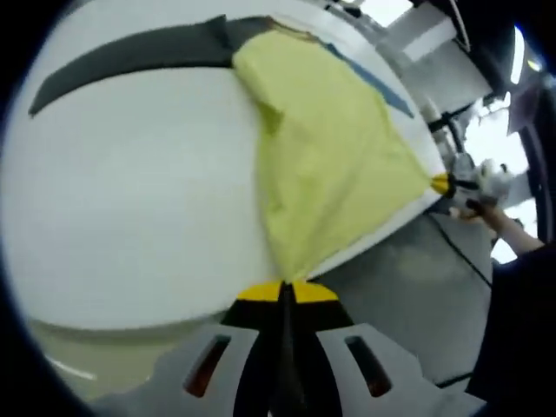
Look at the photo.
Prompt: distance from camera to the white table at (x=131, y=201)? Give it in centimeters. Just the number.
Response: 9.6

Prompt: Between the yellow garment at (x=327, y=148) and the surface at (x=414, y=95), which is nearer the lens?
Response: yellow garment at (x=327, y=148)

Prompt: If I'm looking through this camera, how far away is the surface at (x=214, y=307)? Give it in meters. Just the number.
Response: 0.106

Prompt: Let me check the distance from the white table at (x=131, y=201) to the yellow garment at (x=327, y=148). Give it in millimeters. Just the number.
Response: 190

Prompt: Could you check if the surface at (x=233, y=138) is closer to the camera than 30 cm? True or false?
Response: true

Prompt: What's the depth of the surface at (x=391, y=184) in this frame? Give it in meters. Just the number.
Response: 0.249

